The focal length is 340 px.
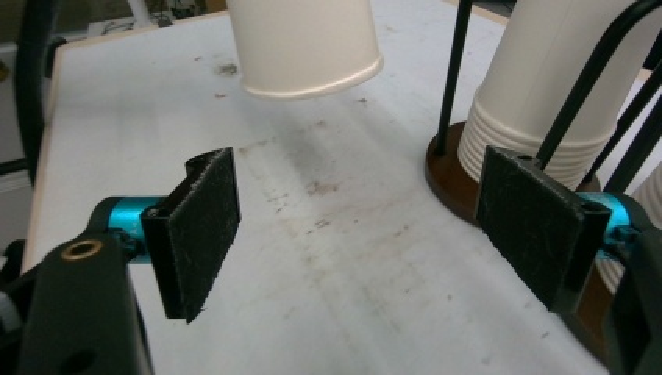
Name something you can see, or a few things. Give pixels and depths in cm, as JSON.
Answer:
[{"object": "held cup", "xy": [308, 39], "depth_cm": 14.7}]

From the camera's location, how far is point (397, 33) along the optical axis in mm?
419

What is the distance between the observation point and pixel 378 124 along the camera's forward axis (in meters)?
0.282

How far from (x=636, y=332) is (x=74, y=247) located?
0.353 ft

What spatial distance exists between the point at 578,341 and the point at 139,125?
0.338 meters

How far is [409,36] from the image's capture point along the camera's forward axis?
41.0 cm

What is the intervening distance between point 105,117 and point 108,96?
44mm

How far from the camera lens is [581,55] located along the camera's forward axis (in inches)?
5.75

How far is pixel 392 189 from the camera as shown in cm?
22.8

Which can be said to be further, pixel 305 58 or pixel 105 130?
pixel 105 130

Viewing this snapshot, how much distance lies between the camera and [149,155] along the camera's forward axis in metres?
0.265

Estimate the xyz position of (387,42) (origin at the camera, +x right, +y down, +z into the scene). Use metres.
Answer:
(0.068, -0.170, 0.399)

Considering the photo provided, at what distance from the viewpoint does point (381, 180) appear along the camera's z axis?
0.769 ft

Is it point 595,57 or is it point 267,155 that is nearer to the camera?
point 595,57

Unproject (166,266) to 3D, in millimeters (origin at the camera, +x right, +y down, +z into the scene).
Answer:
(-35, 17, 72)

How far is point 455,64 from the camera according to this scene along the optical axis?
0.191 metres

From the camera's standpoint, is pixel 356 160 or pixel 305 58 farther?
pixel 356 160

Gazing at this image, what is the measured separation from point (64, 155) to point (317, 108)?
8.25 inches
